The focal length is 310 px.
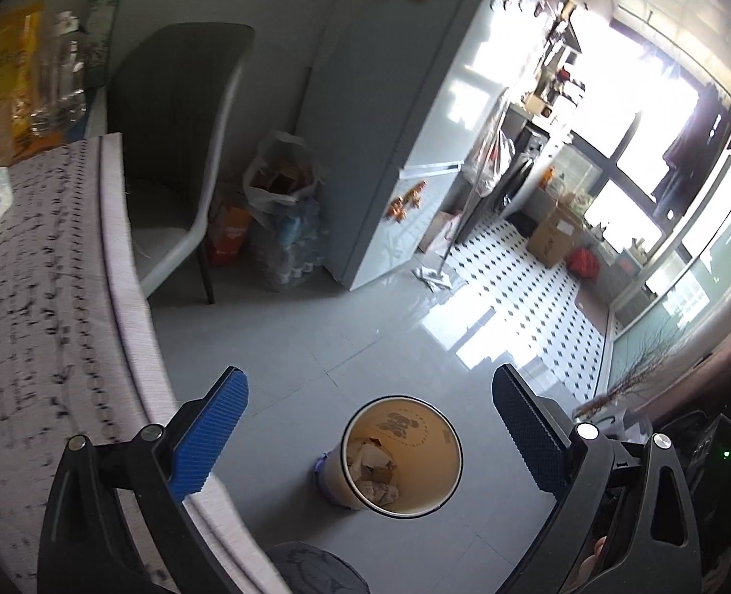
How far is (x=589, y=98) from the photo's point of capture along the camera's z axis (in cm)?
174.2

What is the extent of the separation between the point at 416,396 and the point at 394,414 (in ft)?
1.565

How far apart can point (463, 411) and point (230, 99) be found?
123.0 cm

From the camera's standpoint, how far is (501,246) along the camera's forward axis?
6.830ft

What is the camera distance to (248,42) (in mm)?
463

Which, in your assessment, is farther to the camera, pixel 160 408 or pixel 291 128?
pixel 291 128

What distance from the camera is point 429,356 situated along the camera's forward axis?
3.997ft

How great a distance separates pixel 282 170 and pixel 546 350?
1599 millimetres

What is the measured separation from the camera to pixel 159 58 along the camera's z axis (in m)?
0.489

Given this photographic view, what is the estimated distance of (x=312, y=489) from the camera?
75.2 cm

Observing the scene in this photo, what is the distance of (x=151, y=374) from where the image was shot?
0.173 metres

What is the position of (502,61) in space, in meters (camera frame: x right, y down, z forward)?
(0.468, -0.796, 0.739)

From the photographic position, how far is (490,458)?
98.6 cm

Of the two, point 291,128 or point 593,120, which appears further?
point 593,120

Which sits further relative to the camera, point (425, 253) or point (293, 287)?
point (425, 253)

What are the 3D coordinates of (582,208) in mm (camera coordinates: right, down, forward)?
(1939, -769, 2169)

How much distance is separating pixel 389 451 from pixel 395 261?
87.6 centimetres
